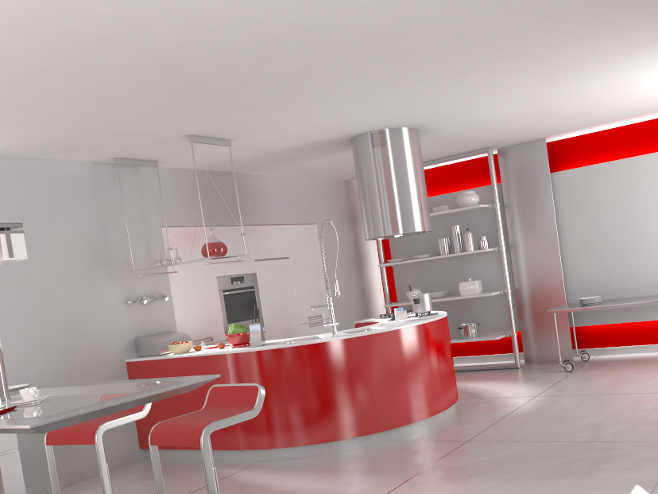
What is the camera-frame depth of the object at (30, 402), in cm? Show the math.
Opposite edges: (10, 400), (48, 399)
True size across the view ≈ 14.6 cm
Apparent size = √((48 − 10)² + (400 − 399)²) = 38 px
Focal length ≈ 700 px
Depth = focal length × true size ÷ apparent size = 700 × 14.6 ÷ 38 = 268.9 cm
